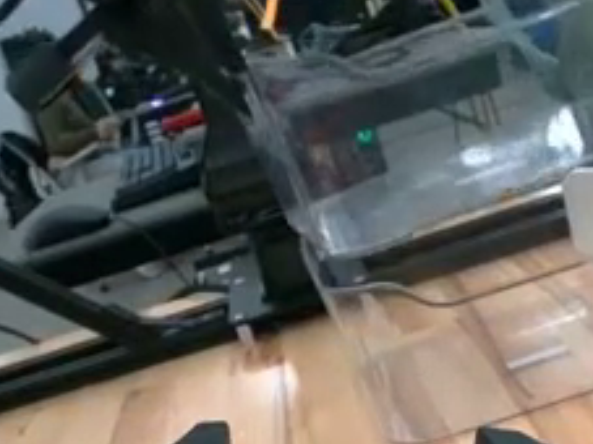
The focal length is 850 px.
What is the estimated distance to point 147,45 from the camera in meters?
0.440

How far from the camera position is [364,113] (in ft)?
1.531

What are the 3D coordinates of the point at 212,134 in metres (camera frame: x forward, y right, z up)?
(0.692, -0.067, 0.069)

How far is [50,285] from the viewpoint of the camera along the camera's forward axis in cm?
71.9

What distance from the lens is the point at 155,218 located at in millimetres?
1000

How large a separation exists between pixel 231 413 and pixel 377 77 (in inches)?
10.44

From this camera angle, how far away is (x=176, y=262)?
3.286 ft

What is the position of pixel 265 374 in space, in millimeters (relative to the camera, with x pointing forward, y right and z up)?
(644, -24, -118)

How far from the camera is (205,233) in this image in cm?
99.4

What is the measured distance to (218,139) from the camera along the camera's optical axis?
0.692 m

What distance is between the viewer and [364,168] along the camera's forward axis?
1.559 feet

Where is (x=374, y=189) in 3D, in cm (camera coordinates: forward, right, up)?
(47.9, 4.4, 1.7)

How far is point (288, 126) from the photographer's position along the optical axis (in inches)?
18.26
